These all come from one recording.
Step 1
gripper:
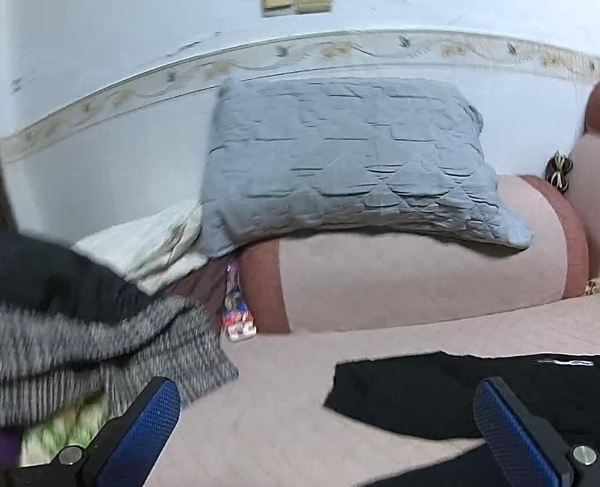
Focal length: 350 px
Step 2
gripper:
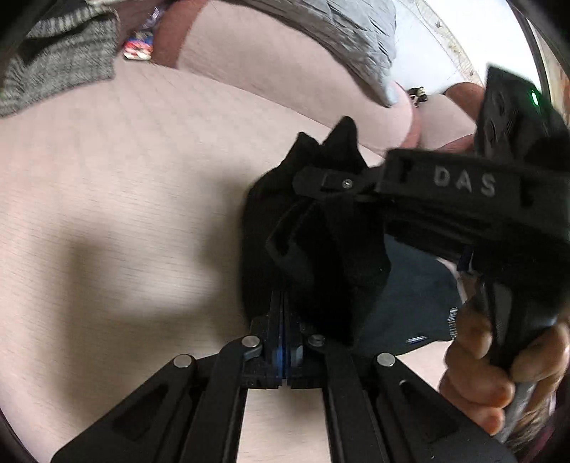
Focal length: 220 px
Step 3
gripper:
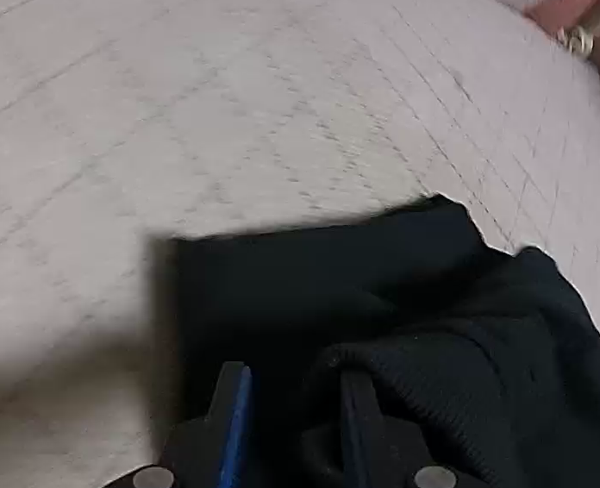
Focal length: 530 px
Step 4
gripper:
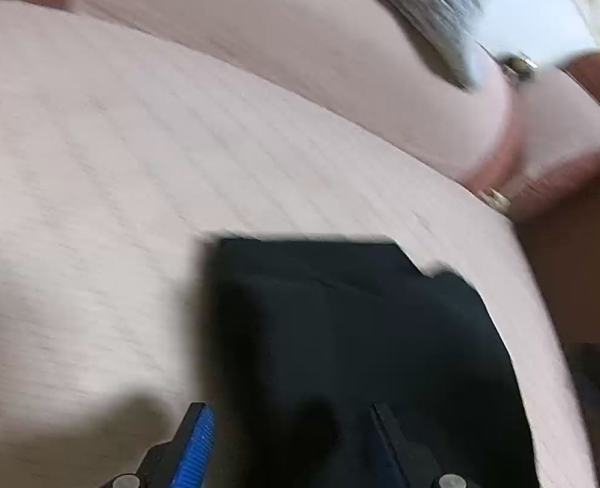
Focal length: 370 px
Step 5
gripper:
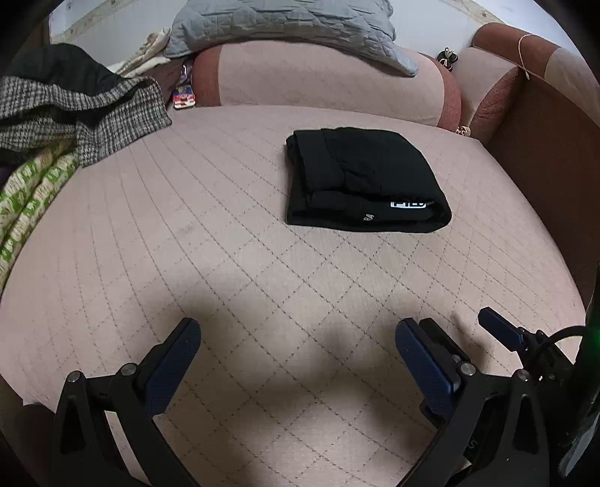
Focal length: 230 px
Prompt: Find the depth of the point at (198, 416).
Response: 12.6 centimetres

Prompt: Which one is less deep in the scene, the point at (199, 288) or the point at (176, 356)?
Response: the point at (176, 356)

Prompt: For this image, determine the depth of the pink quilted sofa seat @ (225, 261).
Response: 21.1 centimetres

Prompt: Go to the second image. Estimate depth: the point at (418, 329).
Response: 24.8 centimetres

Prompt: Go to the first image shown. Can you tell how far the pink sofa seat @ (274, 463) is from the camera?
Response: 40.6 centimetres

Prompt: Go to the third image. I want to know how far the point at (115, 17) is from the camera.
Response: 19.1 centimetres

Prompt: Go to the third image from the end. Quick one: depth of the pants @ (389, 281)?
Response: 18.5 centimetres

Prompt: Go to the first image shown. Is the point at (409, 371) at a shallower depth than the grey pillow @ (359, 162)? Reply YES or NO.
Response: YES

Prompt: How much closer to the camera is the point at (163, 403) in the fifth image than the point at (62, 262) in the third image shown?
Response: 8.8 centimetres

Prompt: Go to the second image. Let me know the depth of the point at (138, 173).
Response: 16.8 centimetres

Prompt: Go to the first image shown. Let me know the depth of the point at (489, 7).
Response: 65.2 centimetres

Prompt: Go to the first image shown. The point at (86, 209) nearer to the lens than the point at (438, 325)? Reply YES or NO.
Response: NO

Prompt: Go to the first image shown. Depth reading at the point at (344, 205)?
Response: 61.3 centimetres

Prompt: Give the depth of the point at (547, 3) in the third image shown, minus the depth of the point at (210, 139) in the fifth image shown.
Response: 15.0 centimetres

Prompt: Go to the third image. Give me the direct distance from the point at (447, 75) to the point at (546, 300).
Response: 19.0 centimetres

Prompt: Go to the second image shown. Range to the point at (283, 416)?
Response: 13.0 centimetres

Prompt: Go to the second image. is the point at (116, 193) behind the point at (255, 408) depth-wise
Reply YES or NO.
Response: YES

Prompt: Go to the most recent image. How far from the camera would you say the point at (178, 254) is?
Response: 21.2 centimetres

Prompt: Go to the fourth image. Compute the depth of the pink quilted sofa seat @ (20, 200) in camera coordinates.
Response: 14.2 centimetres

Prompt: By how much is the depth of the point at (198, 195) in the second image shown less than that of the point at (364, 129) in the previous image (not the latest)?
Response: 26.7 centimetres

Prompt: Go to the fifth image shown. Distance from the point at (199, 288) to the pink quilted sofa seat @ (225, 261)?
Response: 3.6 centimetres

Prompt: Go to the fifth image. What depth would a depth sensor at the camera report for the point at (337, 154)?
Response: 24.5 centimetres

